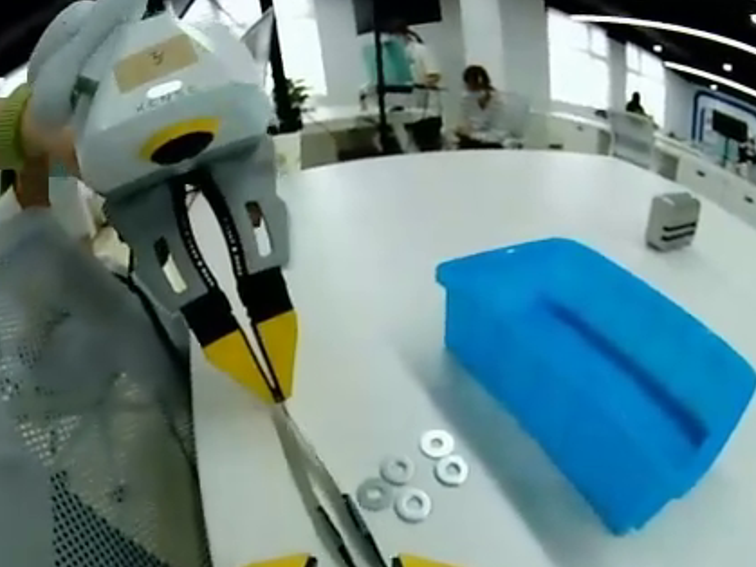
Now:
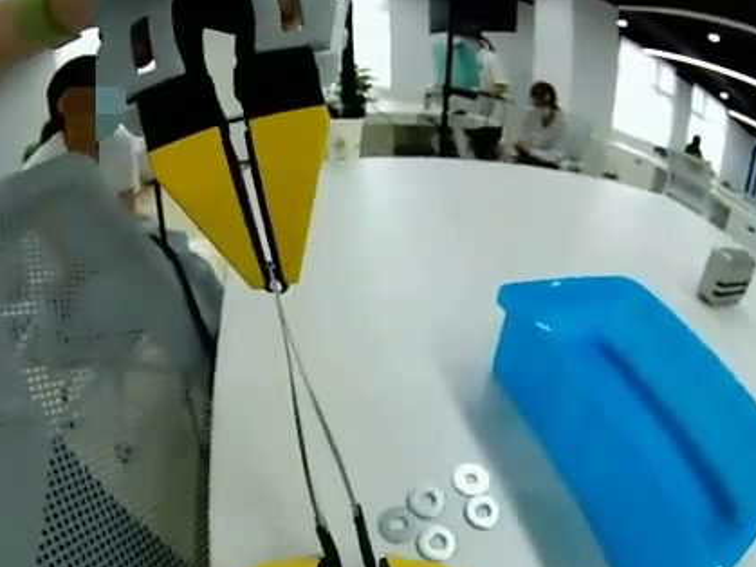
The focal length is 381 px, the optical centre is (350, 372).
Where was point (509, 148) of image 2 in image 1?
[451, 136]
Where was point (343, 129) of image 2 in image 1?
[283, 144]
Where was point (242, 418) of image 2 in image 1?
[222, 425]
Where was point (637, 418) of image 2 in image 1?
[594, 364]
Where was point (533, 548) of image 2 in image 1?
[506, 496]
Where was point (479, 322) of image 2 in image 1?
[431, 304]
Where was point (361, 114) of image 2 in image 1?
[298, 126]
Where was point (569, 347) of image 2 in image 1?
[517, 312]
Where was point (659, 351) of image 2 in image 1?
[605, 299]
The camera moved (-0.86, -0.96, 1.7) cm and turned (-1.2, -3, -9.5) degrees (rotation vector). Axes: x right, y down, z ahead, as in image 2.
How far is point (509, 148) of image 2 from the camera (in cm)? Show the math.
In image 1: (451, 136)
Lens distortion: too large to triangulate
Depth by eye: about 193.9 cm
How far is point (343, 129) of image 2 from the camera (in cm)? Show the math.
In image 1: (283, 144)
Lens distortion: too large to triangulate
Depth by eye: about 53.4 cm
